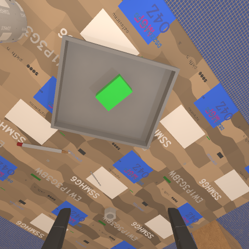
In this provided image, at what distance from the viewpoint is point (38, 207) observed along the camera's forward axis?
0.53 metres

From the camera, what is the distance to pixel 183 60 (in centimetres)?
37.8

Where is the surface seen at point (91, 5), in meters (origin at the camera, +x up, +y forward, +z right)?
(0.209, 0.330, -0.058)

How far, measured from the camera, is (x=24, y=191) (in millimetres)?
506

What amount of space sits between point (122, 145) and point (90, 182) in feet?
0.47

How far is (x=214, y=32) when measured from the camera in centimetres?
121.8

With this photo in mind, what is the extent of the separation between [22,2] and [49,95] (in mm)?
168

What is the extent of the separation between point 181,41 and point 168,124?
17.5 centimetres

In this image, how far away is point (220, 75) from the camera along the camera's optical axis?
1339 millimetres

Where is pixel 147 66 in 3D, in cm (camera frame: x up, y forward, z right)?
(11.5, 37.7, 4.5)

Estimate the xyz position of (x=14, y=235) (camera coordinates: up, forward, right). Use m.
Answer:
(-1.171, 1.968, -1.165)

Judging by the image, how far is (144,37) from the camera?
0.36 metres

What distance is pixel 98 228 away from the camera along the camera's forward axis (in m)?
0.58

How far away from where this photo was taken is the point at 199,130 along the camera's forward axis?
0.45 meters

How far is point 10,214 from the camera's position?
54.1 cm
